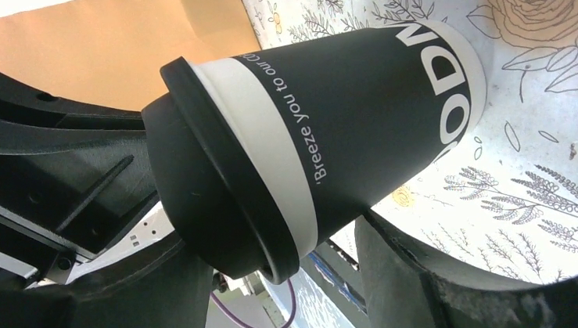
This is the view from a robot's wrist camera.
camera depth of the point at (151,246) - 9.6 centimeters
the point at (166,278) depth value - 8.0 centimeters
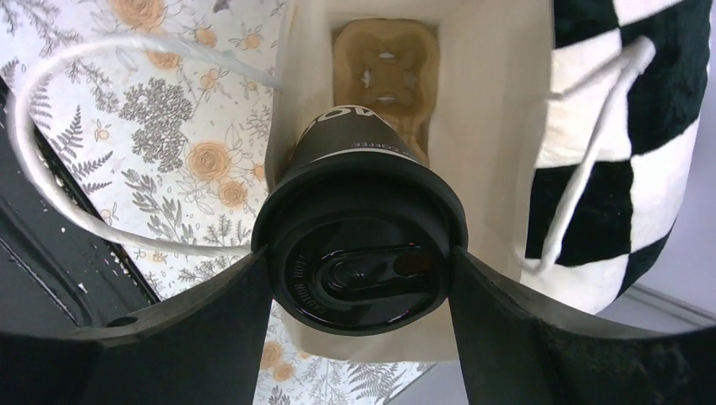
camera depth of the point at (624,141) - 41.8 centimeters
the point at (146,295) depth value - 37.8 centimeters
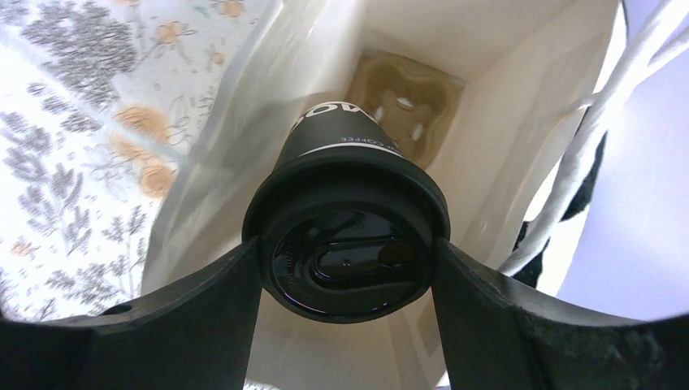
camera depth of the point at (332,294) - 14.0 centimeters
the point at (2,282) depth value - 24.2 centimeters
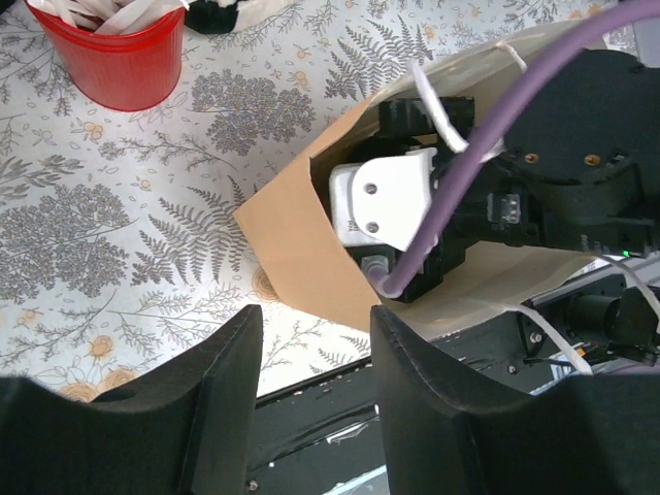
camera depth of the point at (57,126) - 40.9 centimeters
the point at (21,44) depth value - 39.9 centimeters
